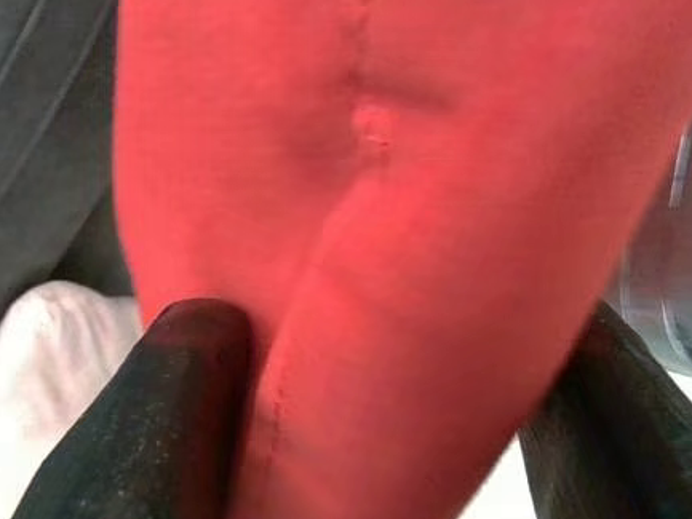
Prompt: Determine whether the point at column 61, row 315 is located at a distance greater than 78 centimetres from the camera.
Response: no

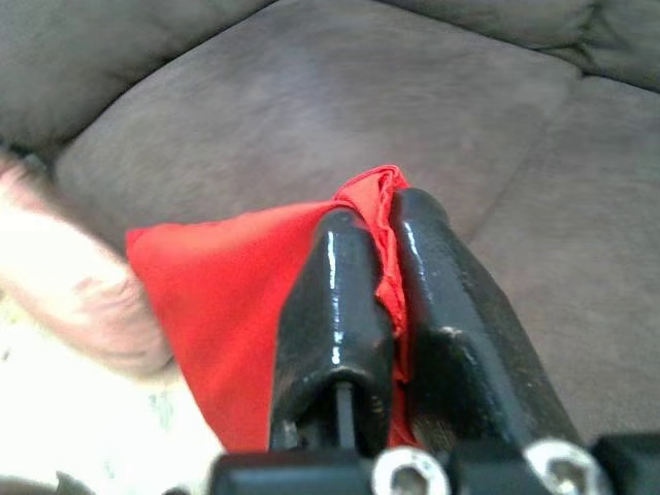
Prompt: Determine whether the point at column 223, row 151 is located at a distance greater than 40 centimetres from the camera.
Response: yes

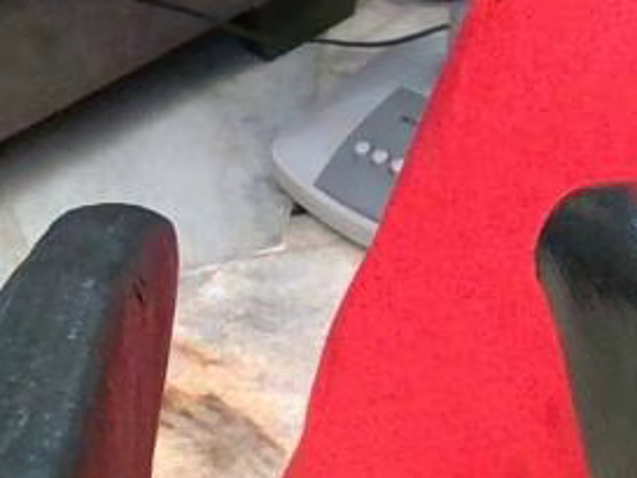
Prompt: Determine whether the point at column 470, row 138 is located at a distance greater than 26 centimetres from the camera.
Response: yes

